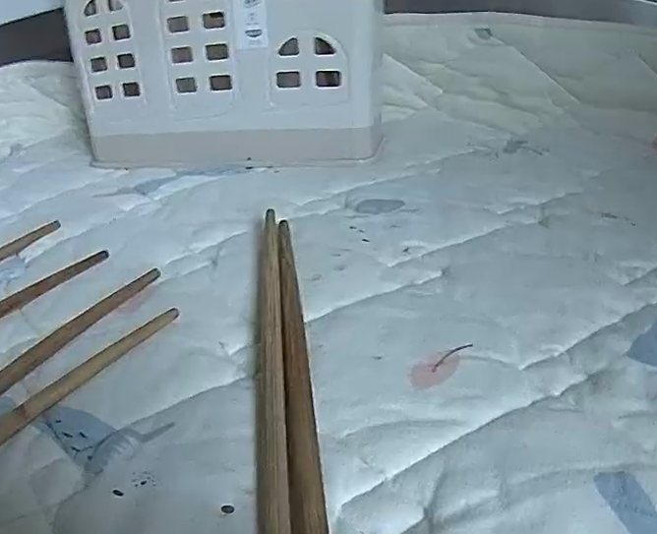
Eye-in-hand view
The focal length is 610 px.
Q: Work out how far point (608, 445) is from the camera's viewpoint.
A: roughly 6 inches
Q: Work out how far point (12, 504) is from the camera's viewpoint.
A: roughly 6 inches
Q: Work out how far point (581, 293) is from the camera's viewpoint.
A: roughly 9 inches
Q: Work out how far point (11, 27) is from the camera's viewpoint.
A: roughly 18 inches
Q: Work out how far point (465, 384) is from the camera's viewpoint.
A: roughly 7 inches
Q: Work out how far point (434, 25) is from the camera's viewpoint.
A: roughly 16 inches
